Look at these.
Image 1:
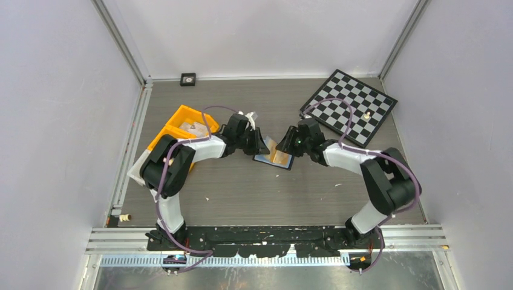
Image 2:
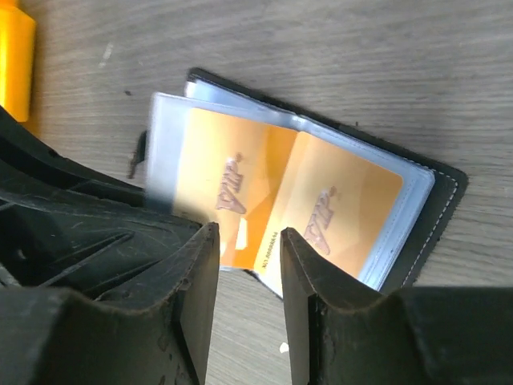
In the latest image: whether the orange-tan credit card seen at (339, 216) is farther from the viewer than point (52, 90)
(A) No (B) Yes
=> A
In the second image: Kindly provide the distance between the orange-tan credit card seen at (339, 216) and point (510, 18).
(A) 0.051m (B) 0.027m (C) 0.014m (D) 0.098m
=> D
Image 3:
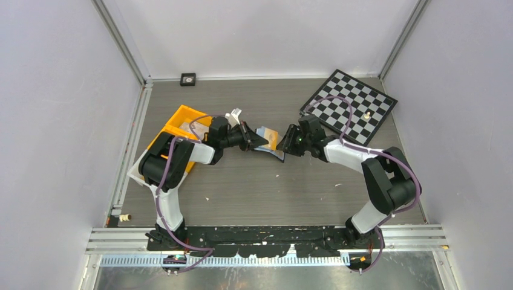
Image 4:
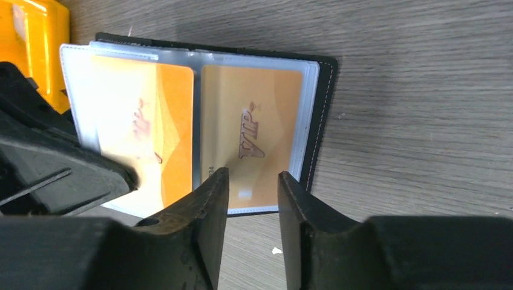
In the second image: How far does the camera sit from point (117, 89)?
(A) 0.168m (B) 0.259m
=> B
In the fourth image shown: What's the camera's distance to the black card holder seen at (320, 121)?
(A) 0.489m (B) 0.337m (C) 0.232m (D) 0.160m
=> D
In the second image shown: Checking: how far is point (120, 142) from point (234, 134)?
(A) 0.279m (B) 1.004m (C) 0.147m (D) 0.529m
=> C
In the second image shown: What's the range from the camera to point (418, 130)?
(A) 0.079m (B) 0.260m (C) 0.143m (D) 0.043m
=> C
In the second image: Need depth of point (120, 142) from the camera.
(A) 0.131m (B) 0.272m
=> B
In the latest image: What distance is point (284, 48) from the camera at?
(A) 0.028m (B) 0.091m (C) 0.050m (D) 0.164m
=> D
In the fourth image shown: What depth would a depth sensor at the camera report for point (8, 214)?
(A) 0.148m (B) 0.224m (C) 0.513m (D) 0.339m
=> A
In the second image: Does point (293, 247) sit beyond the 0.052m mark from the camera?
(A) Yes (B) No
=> A
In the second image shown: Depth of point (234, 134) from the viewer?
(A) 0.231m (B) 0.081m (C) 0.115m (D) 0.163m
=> D
